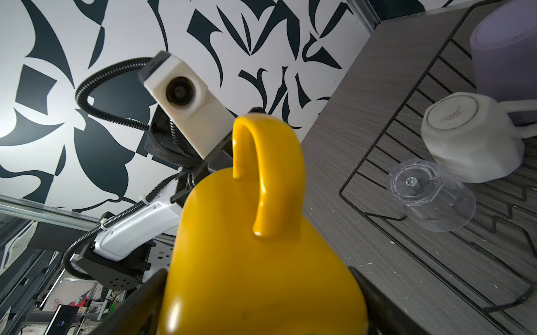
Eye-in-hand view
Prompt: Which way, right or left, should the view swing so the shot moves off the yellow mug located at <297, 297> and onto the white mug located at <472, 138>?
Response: right

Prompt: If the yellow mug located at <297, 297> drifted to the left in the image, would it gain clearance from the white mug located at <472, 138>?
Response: yes

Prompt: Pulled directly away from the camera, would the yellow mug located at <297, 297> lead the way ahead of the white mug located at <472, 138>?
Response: no

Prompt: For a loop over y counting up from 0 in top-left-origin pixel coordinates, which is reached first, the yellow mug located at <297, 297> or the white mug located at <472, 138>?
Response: the white mug

